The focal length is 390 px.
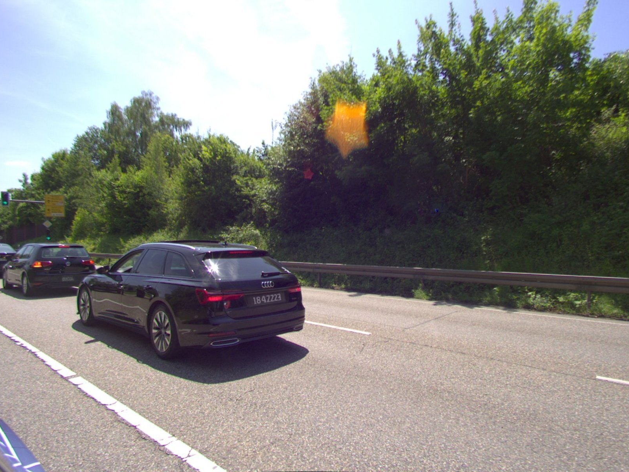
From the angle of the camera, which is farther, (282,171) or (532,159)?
(282,171)

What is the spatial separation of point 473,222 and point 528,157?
8.48 feet

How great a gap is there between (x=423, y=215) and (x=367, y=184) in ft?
12.7

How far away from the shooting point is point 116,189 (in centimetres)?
3355

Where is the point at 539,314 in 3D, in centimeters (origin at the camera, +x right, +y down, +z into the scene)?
(514, 172, 898)

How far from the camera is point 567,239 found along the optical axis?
1102 cm

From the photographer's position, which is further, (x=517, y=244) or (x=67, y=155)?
(x=67, y=155)

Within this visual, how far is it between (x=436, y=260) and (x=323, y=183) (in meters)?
6.56

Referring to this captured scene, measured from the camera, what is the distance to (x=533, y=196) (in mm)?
12708

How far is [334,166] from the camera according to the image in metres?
17.4

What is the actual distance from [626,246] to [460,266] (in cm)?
402

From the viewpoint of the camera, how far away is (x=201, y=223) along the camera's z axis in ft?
88.6

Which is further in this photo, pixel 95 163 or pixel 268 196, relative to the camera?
pixel 95 163

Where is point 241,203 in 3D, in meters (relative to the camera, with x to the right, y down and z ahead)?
(-4.40, -1.88, 23.60)

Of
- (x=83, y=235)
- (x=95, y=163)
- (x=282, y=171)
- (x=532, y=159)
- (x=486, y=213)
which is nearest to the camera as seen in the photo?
(x=532, y=159)

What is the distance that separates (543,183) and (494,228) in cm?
214

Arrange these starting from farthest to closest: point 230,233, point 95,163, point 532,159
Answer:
point 95,163 > point 230,233 > point 532,159

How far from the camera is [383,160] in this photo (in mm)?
15559

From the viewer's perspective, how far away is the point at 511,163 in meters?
12.5

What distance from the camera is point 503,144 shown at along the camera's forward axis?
12668 mm

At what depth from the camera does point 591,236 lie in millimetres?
10546

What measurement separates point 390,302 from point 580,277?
4.82 m

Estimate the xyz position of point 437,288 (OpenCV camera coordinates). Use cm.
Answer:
(373, 155, 1191)
